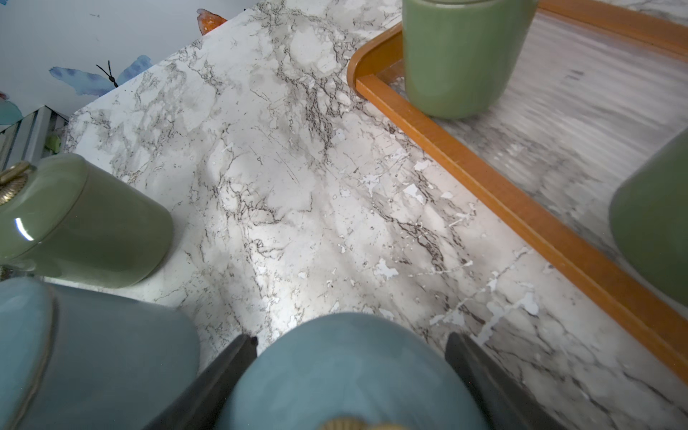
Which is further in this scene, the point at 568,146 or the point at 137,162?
the point at 137,162

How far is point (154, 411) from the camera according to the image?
136 mm

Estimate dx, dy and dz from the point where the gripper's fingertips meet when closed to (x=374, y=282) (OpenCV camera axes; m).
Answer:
(0.014, -0.009, 0.062)

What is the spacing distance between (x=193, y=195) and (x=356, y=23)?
0.272m

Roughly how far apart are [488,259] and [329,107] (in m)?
0.190

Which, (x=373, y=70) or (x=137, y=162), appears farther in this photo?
(x=137, y=162)

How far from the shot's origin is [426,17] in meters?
0.131

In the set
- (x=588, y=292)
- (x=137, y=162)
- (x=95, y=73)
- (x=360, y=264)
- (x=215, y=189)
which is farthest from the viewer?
(x=95, y=73)

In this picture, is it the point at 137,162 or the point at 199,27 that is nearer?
the point at 137,162

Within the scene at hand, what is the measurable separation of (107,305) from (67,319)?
2.2 cm

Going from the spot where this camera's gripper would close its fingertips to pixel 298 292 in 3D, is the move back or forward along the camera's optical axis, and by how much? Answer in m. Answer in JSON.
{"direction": "forward", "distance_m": 0.071}

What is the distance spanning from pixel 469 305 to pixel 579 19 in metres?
0.241

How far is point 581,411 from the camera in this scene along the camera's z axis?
0.360 feet

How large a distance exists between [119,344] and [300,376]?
0.121 meters

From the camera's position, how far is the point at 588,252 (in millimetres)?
118

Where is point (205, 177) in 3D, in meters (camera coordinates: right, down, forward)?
(-0.140, -0.033, 0.241)

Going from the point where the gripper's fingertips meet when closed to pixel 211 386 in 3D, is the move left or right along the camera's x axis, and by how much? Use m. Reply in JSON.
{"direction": "left", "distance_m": 0.046}

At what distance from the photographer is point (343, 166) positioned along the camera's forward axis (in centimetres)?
20.6

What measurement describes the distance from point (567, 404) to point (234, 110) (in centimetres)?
34.8

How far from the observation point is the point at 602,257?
0.117m

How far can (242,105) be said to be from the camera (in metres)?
0.281

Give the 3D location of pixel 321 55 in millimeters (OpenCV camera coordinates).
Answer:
(-29, -177, 290)

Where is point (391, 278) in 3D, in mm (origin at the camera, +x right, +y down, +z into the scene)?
(30, 39, 156)

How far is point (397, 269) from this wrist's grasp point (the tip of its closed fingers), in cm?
7.1

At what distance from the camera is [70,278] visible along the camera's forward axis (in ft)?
0.553

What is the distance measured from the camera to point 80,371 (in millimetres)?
104

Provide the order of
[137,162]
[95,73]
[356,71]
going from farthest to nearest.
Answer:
[95,73] → [137,162] → [356,71]
